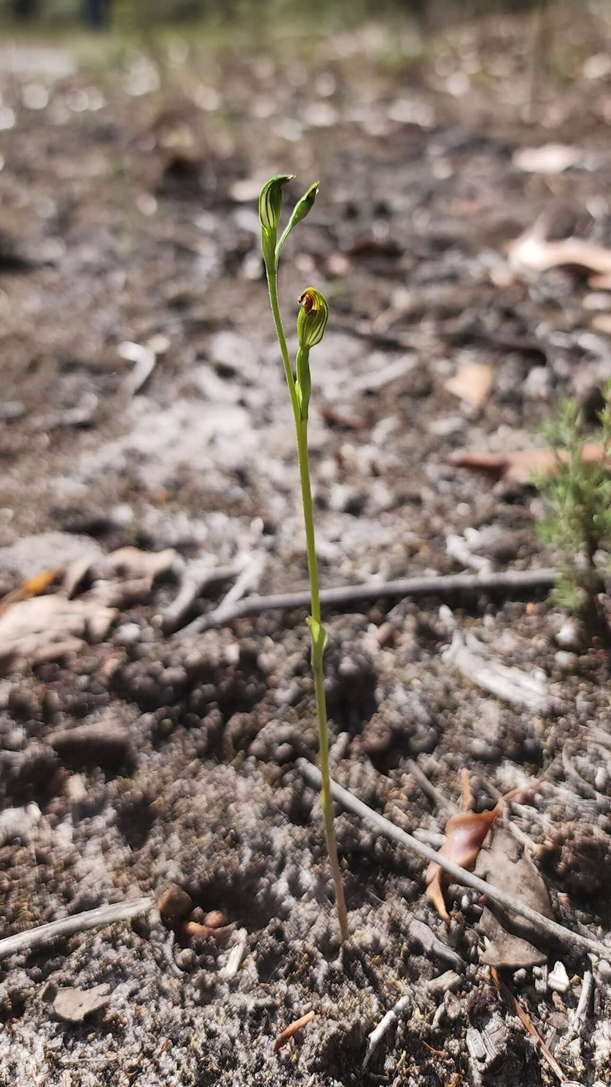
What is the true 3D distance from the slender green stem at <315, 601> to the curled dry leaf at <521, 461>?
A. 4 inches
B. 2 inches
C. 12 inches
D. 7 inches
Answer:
D.
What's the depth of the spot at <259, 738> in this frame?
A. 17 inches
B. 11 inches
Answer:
B.
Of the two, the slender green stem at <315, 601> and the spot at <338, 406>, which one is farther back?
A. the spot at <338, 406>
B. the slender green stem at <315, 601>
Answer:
A.
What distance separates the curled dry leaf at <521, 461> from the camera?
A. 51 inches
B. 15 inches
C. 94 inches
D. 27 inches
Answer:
B.
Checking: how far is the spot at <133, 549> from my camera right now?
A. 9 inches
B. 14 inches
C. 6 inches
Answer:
B.
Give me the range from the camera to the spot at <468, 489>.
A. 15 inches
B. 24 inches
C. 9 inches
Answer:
A.
